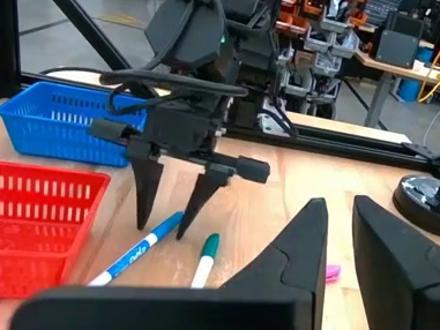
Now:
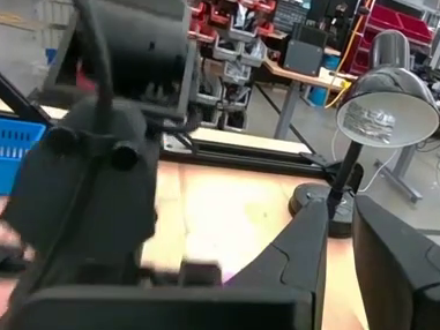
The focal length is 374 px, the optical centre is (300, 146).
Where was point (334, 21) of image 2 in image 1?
[428, 12]
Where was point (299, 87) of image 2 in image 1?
[390, 80]
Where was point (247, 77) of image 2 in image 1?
[338, 69]
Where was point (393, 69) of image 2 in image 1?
out of view
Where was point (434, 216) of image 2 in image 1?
out of view
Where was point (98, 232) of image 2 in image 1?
moved
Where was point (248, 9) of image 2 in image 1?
out of view
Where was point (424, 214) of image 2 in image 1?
out of view
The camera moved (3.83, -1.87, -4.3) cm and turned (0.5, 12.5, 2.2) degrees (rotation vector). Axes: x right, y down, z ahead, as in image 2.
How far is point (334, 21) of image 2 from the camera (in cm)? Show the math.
In image 1: (428, 12)
Lens distortion: small
Without the rotation = (428, 12) rotated by (-0.5, -12.5, -2.2) degrees = (337, 19)
Shift in x = 337 - 334 = 3 px, too small to triangulate
Estimated depth ≈ 444.9 cm
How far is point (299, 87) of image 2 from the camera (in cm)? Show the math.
In image 1: (390, 80)
Lens distortion: small
Without the rotation = (390, 80) rotated by (-0.5, -12.5, -2.2) degrees = (304, 83)
Shift in x = 304 - 299 = 5 px, too small to triangulate
Estimated depth ≈ 264.0 cm
